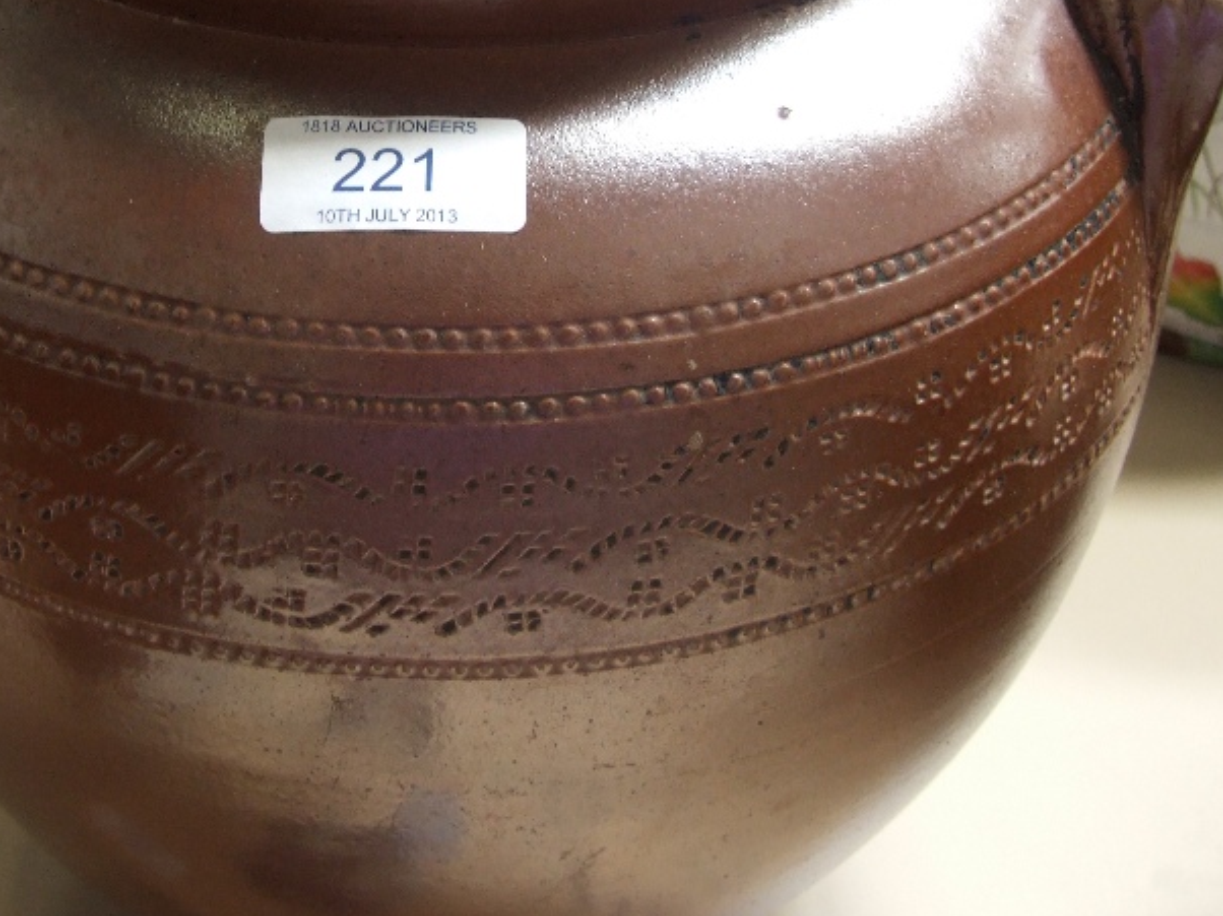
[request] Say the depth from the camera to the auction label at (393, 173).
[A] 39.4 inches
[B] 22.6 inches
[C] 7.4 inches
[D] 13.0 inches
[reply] [B] 22.6 inches
